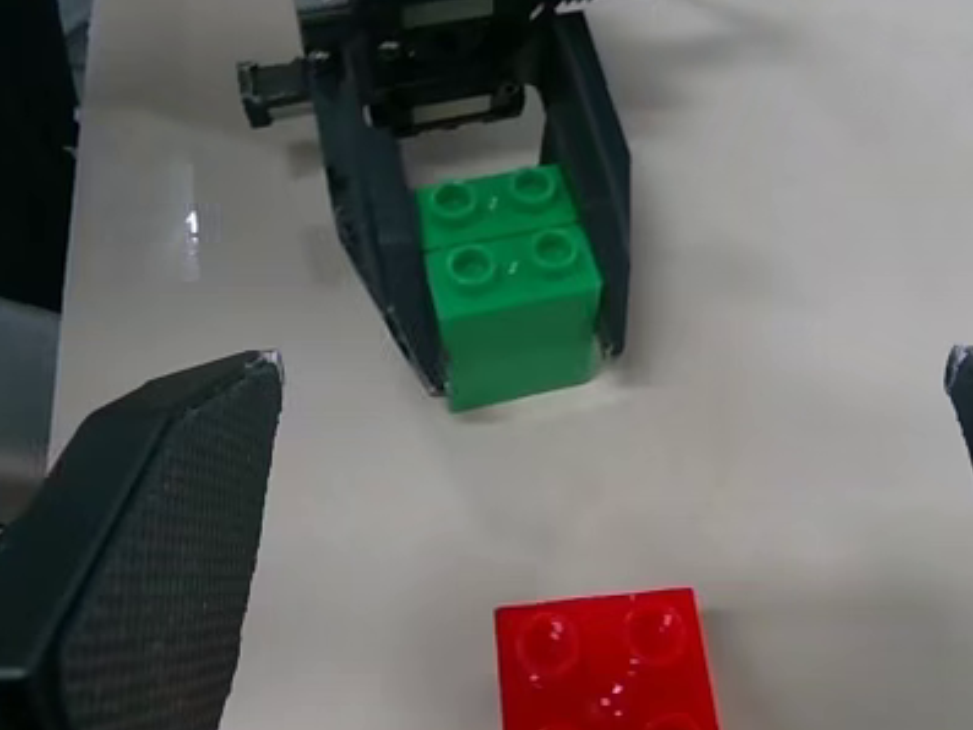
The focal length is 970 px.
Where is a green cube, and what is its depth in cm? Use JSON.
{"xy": [518, 300], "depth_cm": 17.5}
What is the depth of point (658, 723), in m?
0.132
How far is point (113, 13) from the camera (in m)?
0.277
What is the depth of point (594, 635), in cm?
14.1
